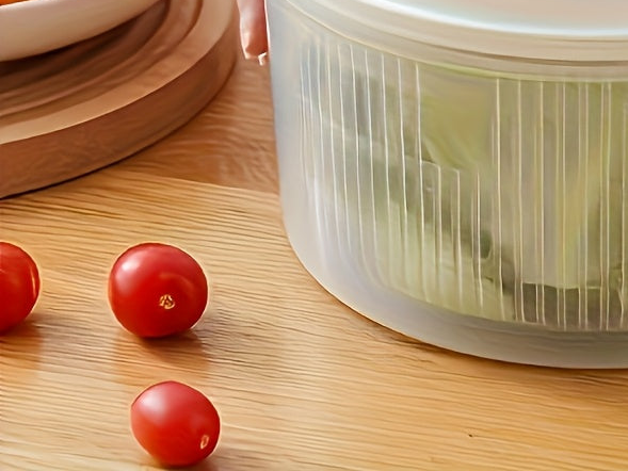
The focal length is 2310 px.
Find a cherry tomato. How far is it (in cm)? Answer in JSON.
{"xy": [157, 290], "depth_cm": 76.3}
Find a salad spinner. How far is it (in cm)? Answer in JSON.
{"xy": [594, 58], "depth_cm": 71.5}
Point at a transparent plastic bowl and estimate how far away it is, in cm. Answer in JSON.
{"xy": [591, 184], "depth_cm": 73.3}
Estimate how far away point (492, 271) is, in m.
0.754
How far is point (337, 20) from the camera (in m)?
0.749
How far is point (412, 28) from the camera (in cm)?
72.9
